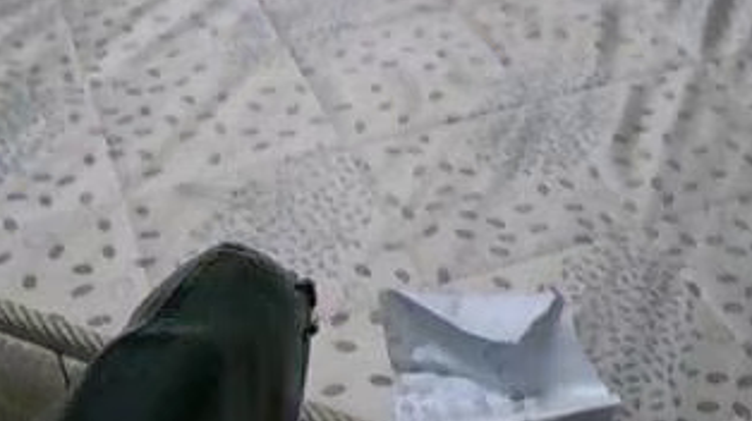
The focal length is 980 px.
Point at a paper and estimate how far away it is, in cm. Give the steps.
Position in the image: (501, 393)
Endpoints: (394, 413), (610, 417)
Span in the image = sqrt((610 - 394)^2 + (417 - 413)^2) = 216 px
True span: about 7.2 cm
Distance = focal length * true span / span in the image = 980 * 7.2 / 216 = 32.7 cm
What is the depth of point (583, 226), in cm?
40.9
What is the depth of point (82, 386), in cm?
6.9
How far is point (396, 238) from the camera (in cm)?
39.9
